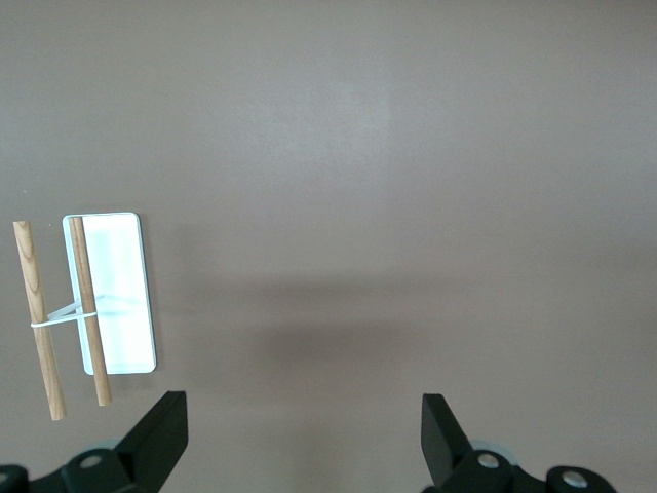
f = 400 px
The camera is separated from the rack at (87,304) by 18.9 inches.
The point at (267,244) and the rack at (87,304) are 9.2 inches apart.
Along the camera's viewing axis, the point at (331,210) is 21.9 inches out.
